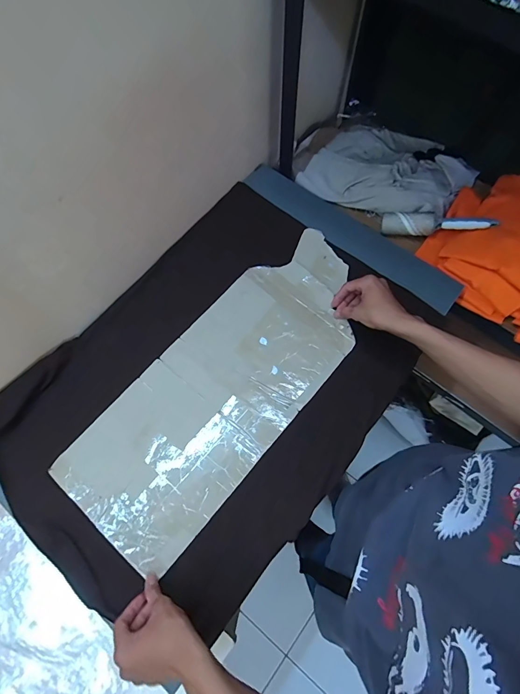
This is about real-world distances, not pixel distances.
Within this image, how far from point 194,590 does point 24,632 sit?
320 millimetres

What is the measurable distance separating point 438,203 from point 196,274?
55.7 centimetres

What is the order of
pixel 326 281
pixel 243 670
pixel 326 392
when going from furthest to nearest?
pixel 243 670, pixel 326 392, pixel 326 281

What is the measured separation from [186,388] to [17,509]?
1.037ft

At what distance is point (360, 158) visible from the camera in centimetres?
86.0

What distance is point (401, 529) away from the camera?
427mm

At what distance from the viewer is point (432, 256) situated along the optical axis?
2.609 ft

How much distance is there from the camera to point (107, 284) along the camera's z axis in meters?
0.786

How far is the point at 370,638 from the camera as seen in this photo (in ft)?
1.261

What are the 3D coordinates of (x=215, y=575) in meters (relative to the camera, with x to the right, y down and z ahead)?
(-0.076, 0.388, 0.621)

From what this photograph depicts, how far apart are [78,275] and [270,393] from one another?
479mm

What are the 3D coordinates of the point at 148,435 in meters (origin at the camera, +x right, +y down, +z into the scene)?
(-0.188, 0.148, 0.612)

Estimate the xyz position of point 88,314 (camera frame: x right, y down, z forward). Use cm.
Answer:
(-37.8, -7.1, 80.3)

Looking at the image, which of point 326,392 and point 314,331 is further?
point 326,392

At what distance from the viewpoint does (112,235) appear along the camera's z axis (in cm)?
76.0

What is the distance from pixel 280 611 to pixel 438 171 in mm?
1547

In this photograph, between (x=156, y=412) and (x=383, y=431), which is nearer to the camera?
(x=156, y=412)

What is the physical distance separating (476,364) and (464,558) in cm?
26.8

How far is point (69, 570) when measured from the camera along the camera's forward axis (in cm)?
54.4

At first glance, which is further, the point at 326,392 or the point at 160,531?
the point at 326,392

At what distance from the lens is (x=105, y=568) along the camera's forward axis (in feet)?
1.778

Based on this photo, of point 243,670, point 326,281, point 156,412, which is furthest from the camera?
point 243,670

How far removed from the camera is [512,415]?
18.73 inches
